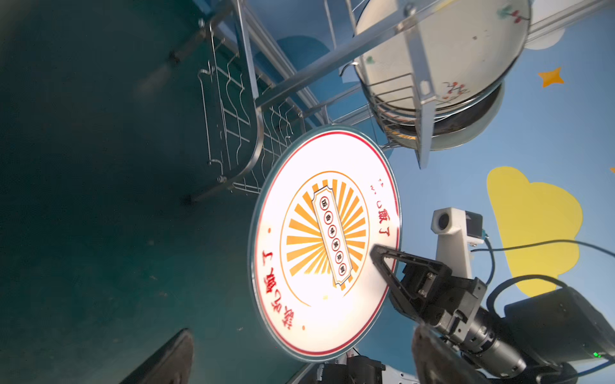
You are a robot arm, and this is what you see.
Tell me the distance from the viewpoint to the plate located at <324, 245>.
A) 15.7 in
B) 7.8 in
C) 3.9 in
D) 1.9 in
B
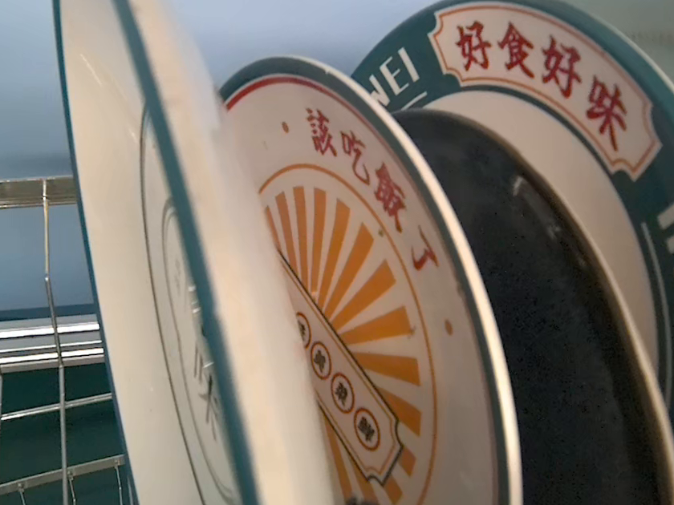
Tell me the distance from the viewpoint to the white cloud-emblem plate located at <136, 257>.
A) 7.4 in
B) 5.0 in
A
